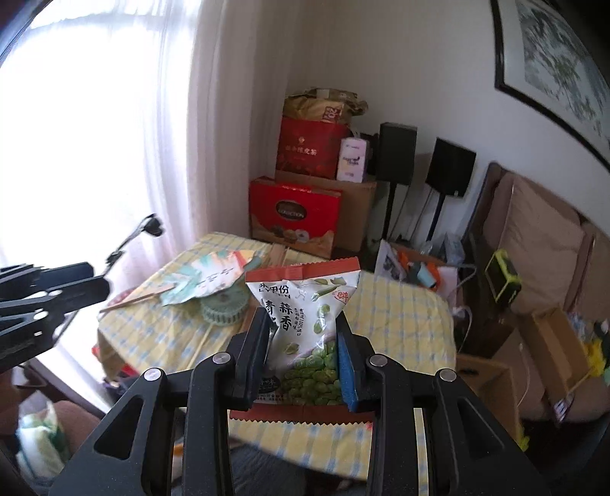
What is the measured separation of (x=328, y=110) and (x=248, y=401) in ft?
2.759

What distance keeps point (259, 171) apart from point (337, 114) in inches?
13.87

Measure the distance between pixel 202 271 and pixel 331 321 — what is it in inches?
14.74

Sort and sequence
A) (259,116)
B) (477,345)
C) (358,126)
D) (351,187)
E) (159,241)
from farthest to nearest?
1. (358,126)
2. (351,187)
3. (259,116)
4. (159,241)
5. (477,345)

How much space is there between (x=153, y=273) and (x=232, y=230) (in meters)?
0.291

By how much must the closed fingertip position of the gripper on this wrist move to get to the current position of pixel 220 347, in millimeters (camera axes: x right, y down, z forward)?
(-117, 102, 182)

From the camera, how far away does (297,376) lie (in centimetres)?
9.5

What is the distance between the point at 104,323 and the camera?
30.4cm

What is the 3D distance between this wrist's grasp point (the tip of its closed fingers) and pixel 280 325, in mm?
21

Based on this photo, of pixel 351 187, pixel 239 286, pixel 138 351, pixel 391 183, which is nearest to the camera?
pixel 138 351

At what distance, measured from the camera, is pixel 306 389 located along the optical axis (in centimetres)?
9.2

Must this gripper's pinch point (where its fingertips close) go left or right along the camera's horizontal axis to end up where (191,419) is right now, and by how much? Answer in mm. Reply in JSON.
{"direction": "left", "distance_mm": 31}

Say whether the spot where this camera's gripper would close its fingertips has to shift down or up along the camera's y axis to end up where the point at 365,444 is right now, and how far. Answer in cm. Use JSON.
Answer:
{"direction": "down", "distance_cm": 19.3}

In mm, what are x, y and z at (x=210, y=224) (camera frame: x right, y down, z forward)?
(-248, -78, 620)

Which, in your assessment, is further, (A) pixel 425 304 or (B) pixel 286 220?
(B) pixel 286 220

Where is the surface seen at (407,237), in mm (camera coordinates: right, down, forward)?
(565, -80, 1131)

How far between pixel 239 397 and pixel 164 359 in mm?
297

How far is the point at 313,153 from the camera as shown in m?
0.780

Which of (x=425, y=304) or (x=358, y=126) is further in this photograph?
(x=358, y=126)

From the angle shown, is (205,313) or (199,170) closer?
(205,313)

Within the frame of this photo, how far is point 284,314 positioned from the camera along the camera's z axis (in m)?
0.115

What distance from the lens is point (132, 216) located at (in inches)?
19.48

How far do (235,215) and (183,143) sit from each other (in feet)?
0.986

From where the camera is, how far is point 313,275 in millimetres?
135

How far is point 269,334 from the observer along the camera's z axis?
10.9 centimetres

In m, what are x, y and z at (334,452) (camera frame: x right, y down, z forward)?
(0.040, 0.230, 0.195)

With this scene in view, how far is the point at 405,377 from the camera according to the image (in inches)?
2.60
